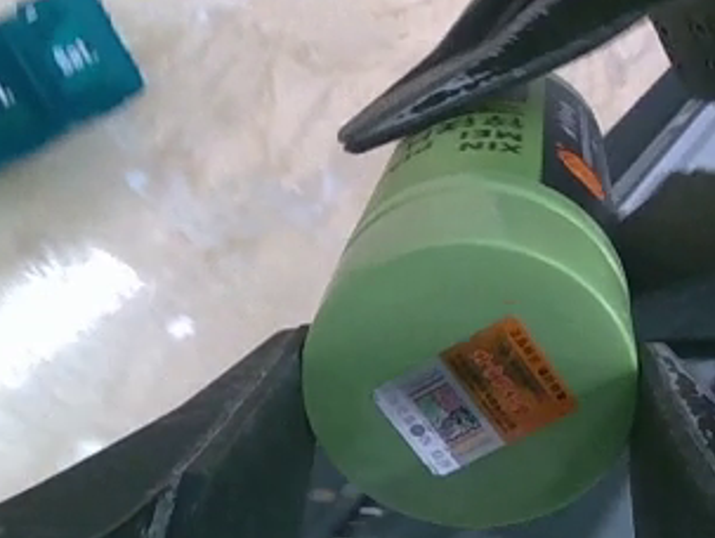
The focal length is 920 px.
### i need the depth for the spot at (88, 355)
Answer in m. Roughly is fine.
The spot at (88, 355) appears at a camera distance of 0.32 m.

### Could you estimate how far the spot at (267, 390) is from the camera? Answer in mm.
The z-distance from the camera to the spot at (267, 390) is 118 mm.

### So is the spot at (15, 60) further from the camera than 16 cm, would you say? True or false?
true

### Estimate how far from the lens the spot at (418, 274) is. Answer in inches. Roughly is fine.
The camera sees the spot at (418, 274) at a depth of 5 in.

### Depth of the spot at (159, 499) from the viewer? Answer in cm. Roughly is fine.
In this image, the depth of the spot at (159, 499) is roughly 9 cm.

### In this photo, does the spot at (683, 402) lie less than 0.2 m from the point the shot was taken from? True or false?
true

